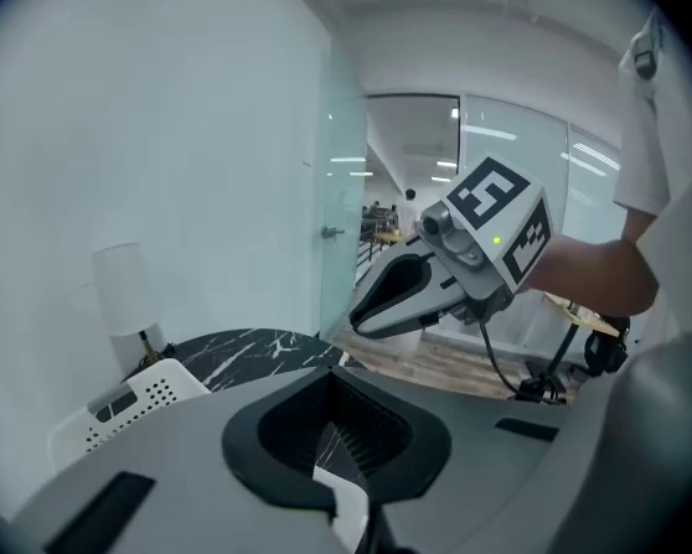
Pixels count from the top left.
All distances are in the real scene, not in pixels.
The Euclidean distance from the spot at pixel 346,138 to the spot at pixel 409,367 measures 1.963 m.
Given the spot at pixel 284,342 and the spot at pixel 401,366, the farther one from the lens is the spot at pixel 401,366.
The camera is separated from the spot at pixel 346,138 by 1.271 m.
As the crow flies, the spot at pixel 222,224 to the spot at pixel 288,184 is 0.430 m.
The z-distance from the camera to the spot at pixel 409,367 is 1.499 m.
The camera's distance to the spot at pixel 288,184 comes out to 0.864 m.
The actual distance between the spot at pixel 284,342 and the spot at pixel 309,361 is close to 0.120 m.
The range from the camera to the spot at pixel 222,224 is 0.587 m.
